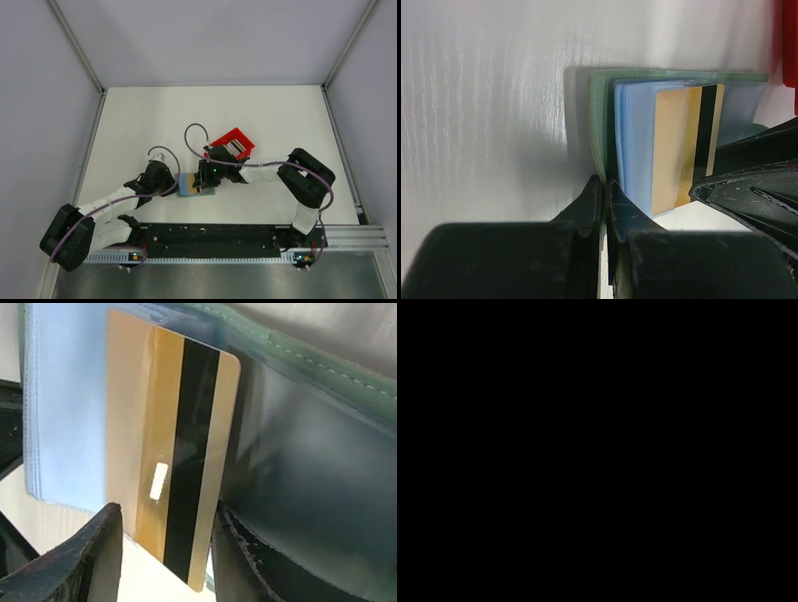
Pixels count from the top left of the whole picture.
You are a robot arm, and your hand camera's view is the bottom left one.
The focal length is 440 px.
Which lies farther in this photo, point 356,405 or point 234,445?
point 234,445

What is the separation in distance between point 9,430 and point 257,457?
0.333 ft

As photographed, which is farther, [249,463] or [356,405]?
[249,463]

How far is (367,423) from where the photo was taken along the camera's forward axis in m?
0.109

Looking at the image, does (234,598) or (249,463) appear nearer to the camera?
(234,598)

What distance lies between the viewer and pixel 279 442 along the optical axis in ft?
0.418

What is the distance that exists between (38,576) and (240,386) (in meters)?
0.077

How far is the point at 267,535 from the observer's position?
0.467ft

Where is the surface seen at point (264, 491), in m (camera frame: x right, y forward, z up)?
(0.021, 0.137, -0.012)

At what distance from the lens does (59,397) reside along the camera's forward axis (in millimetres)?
158

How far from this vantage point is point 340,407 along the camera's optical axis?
112 millimetres

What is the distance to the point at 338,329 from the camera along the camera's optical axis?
105mm

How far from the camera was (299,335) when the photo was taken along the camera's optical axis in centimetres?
11.2

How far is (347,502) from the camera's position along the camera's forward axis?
0.120 metres

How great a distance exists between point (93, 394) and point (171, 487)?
1.73 inches

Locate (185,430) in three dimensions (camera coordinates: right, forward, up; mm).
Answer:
(-4, 131, 7)

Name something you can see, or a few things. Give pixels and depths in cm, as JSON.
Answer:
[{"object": "gold credit card", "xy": [168, 470], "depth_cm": 14.1}]
